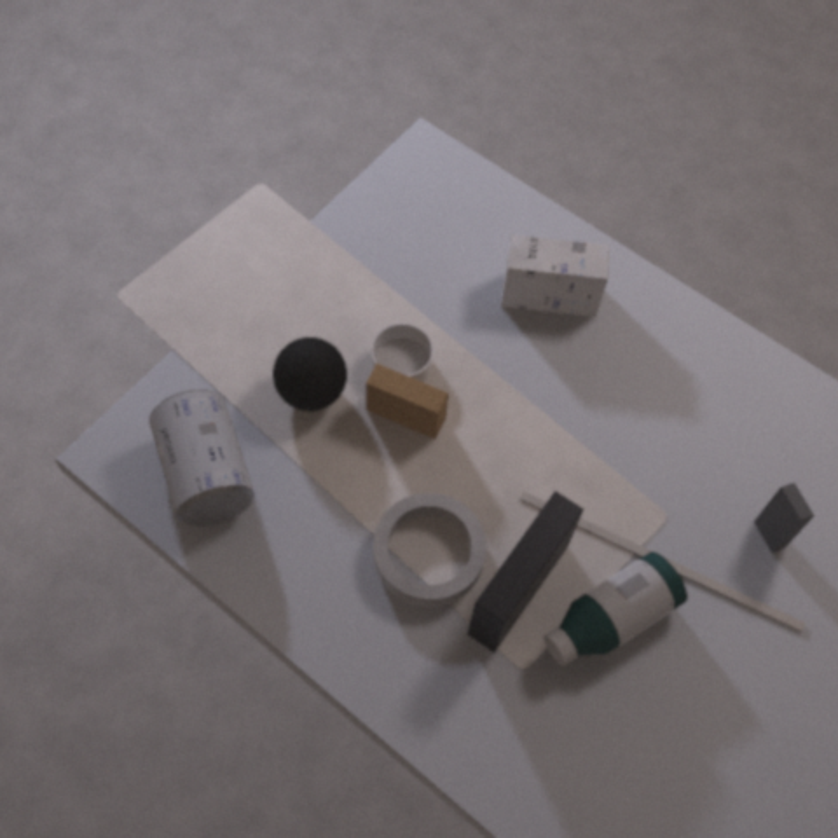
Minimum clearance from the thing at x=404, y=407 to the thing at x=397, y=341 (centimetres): 0.6 cm
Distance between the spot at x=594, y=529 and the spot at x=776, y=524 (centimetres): 15.9 cm
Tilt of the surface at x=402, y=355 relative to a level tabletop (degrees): 0°
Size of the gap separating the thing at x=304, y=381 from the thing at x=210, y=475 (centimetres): 5.0 cm
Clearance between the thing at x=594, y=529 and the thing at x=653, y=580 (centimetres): 1.1 cm
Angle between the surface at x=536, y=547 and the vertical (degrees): 90°
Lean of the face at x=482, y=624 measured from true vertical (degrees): 0°
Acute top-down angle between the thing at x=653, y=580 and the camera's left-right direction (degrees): 33°
